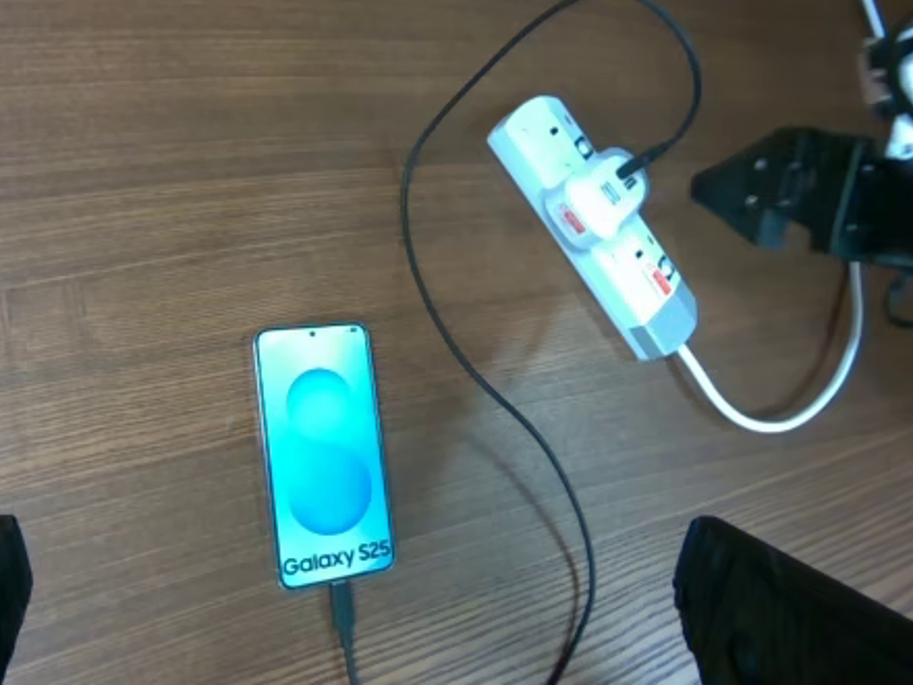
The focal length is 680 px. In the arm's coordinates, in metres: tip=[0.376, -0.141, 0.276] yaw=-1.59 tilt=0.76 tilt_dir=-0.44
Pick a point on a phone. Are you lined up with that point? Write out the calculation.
Phone: at (310, 360)
Spot straight below the gripper: (163, 486)
Offset right in the image ≈ 0.078 m
Offset up in the image ≈ 0.072 m
Image right, in the arm's axes = (cos(yaw), sin(yaw)) = (cos(-1.59), sin(-1.59)) = (-0.019, -1.000)
Image up, in the arm's axes = (-sin(yaw), cos(yaw)) = (1.000, -0.019)
Move = offset right × image right + offset up × image up = 0.078 × (-0.019, -1.000) + 0.072 × (1.000, -0.019) = (0.071, -0.079) m
Target = tip + move = (0.376, -0.141) + (0.071, -0.079) = (0.447, -0.220) m
Length of the move = √(0.071² + (-0.079)²) = 0.106 m
Lined up (within 0.02 m)? 0.106 ≥ 0.02, so no
